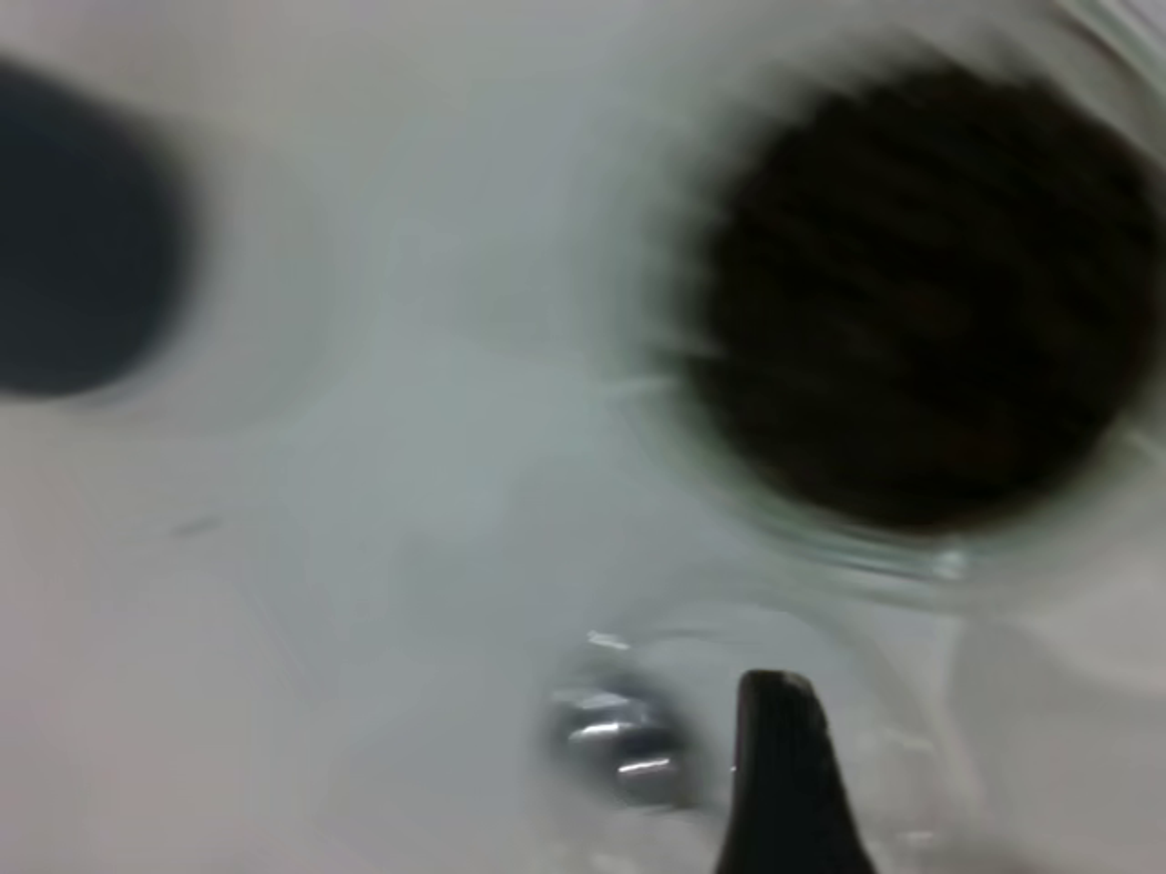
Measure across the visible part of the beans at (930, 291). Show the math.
Real size ≈ 9.6 cm
Endpoints: (781, 490), (1071, 104)
Apparent size = √((1071 - 781)² + (490 - 104)²) = 483 px
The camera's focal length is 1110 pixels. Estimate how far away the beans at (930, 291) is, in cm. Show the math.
Distance from the camera = focal length · real size / apparent size = 1110 · 9.6 / 483 = 22.1 cm
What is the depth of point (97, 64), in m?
0.34
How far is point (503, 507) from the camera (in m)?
0.27
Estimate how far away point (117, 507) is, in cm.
32.5
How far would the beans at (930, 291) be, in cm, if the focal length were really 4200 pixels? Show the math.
Distance from the camera = focal length · real size / apparent size = 4200 · 9.6 / 483 = 83.5 cm
